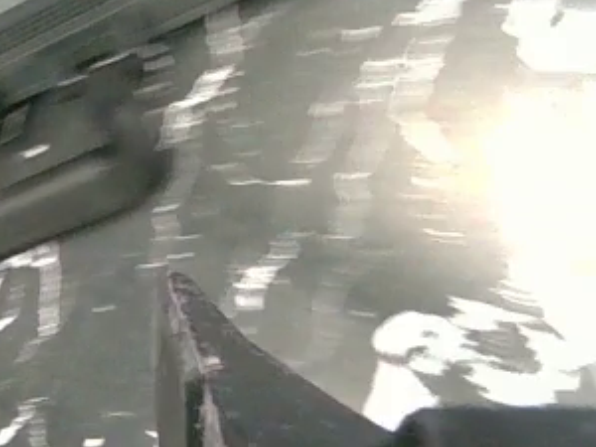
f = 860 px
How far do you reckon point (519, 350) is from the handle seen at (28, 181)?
approximately 180 millimetres
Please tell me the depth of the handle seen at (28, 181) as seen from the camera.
approximately 312 millimetres
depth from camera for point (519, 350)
approximately 306 millimetres
